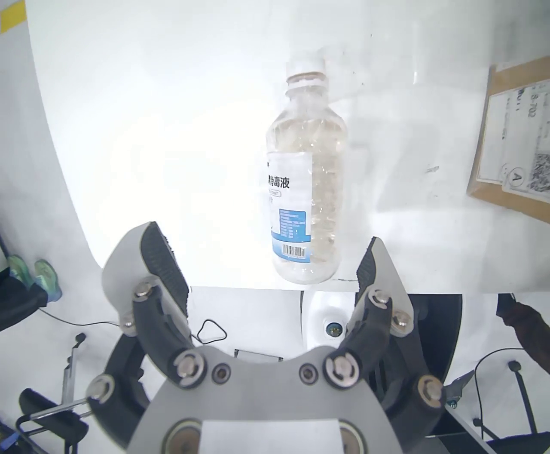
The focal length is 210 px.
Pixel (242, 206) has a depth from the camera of 9.3 in.
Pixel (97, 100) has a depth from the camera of 8.4 in.
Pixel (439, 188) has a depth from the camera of 7.9 in.
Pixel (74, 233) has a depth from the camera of 40.5 in.
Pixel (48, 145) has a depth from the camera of 35.1 in.
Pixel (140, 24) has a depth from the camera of 7.2 in.
